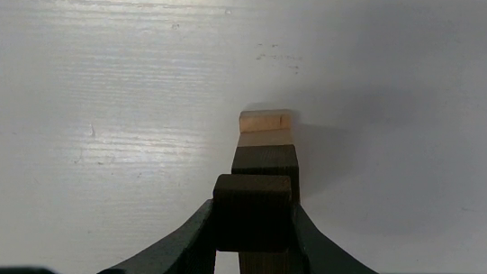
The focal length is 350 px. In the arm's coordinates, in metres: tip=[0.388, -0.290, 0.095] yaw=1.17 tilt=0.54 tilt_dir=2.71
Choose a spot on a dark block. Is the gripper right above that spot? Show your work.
Dark block: at (253, 211)
Where the gripper would land: (253, 205)
Gap right in the picture ≈ 0.000 m
Gap up in the picture ≈ 0.003 m
Picture right, in the arm's axes = (cos(yaw), sin(yaw)) = (cos(1.17), sin(1.17)) = (0.390, 0.921)
Picture up, in the arm's axes = (-sin(yaw), cos(yaw)) = (-0.921, 0.390)
Move = gap right · picture right + gap up · picture up = 0.000 · (0.390, 0.921) + 0.003 · (-0.921, 0.390) = (-0.003, 0.001) m
Goal = tip + move = (0.388, -0.290) + (-0.003, 0.001) = (0.385, -0.289) m
Length of the move = √((-0.003)² + 0.001²) = 0.003 m
Lined up (within 0.02 m)? 0.003 < 0.02, so yes
